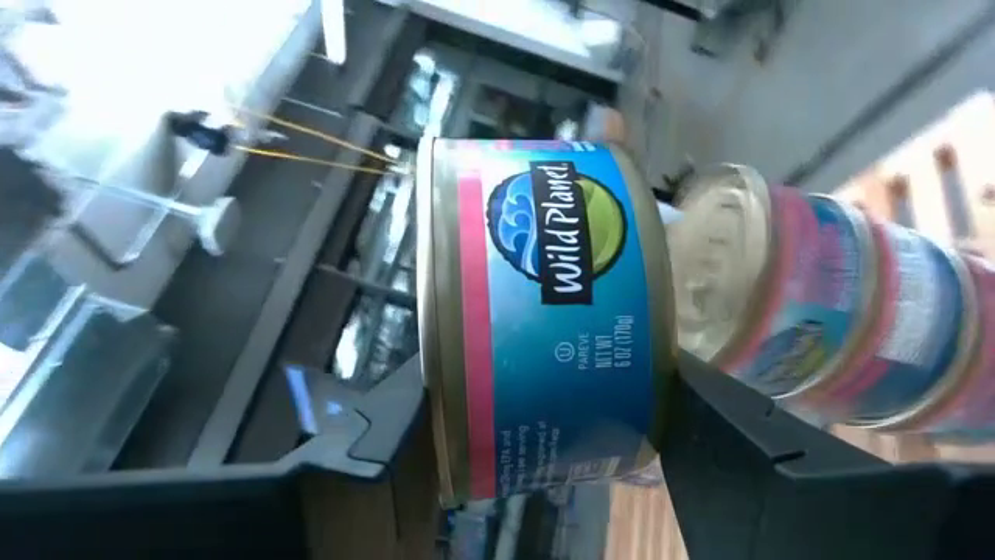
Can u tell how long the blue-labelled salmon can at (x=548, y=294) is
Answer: 6.5 cm
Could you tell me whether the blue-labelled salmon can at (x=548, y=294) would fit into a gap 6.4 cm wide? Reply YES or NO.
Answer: YES
